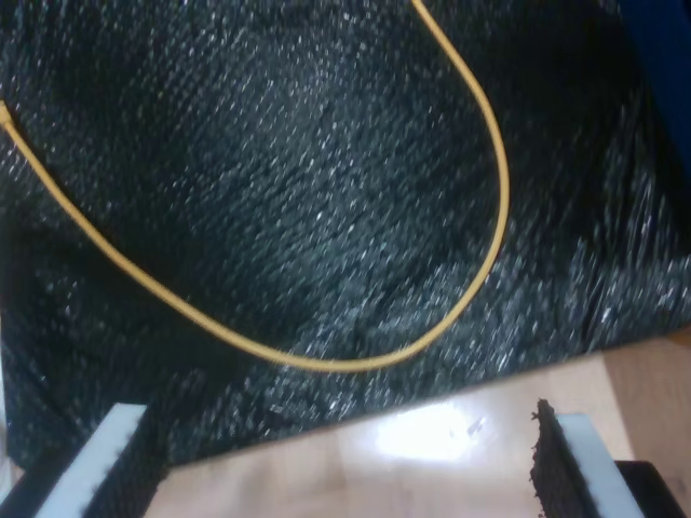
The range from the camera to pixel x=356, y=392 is 45.7 cm.
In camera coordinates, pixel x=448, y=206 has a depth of 49.0 cm.
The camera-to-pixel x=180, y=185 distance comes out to 50.3 cm.
